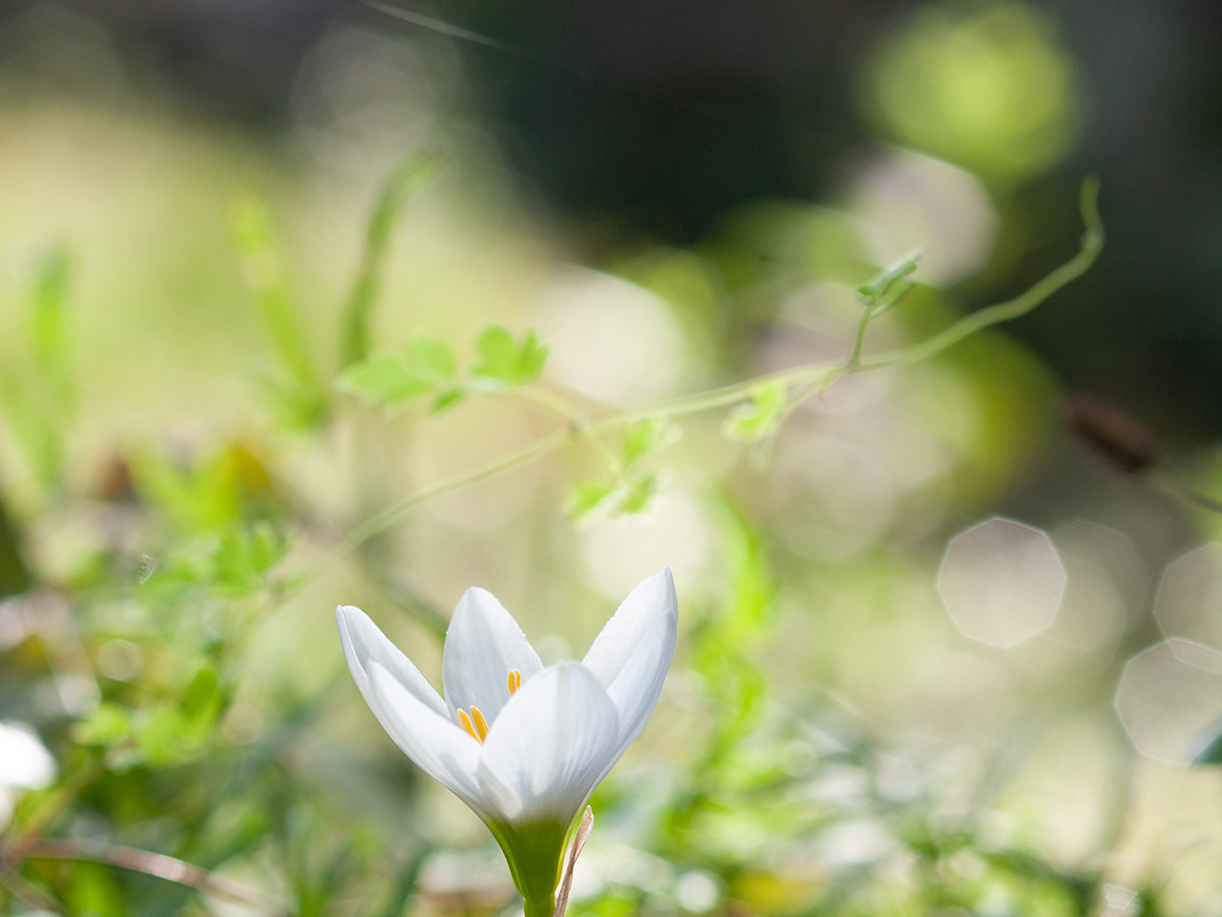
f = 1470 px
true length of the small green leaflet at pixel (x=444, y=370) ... 3.1 cm
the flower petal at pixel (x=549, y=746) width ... 1.4 cm
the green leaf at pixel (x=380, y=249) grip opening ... 0.4 cm
